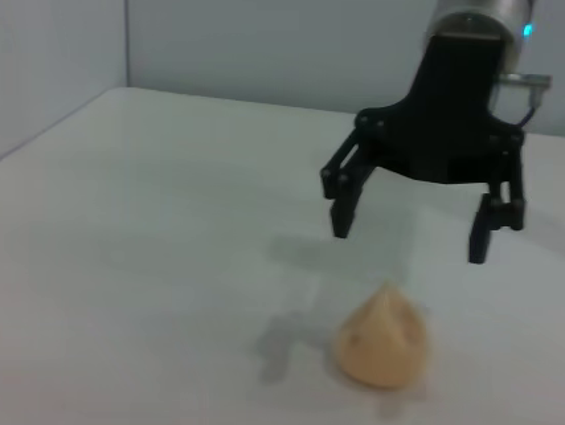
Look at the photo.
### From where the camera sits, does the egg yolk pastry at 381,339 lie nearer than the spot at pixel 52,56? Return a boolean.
true

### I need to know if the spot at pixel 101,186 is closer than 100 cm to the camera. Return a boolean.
true

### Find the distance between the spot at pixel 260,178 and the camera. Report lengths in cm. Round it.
Estimated at 75 cm.

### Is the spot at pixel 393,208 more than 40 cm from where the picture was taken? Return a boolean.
true

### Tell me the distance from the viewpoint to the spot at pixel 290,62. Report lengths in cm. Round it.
Somewhere near 95 cm.

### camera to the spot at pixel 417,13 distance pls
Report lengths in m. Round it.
0.91 m, roughly.

